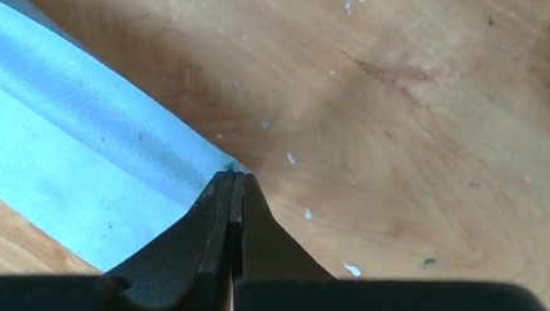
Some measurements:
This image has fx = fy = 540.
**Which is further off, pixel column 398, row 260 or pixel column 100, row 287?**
pixel column 398, row 260

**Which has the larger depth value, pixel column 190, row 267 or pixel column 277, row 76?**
pixel column 277, row 76

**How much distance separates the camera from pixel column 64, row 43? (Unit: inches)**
6.0

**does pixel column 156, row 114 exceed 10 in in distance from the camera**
No.

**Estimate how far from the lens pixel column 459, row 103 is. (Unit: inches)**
6.5

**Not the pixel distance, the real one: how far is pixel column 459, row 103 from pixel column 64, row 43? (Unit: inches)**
4.7

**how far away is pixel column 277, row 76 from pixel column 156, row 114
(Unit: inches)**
1.6

